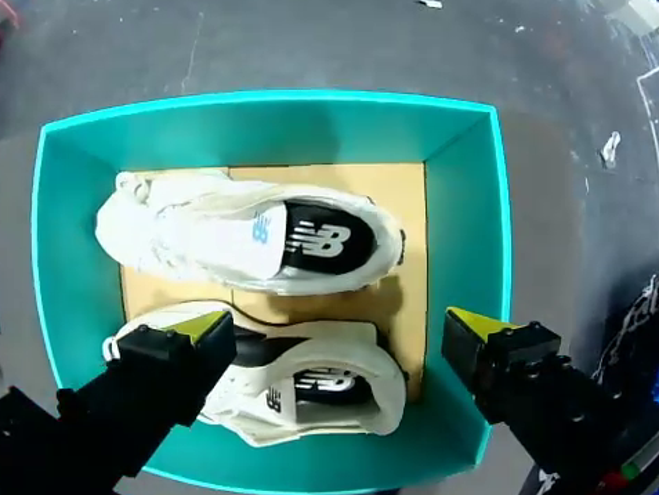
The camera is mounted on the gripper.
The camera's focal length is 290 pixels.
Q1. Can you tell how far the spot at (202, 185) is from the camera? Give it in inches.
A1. It's about 11 in away.

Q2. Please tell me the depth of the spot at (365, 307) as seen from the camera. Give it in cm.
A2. Roughly 30 cm.

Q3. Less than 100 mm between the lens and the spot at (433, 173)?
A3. no

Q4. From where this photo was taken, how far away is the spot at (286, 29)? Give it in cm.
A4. The spot at (286, 29) sits about 29 cm away.

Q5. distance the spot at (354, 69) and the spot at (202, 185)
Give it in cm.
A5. Best guess: 22 cm.

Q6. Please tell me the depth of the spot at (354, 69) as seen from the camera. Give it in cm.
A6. Its depth is about 30 cm.

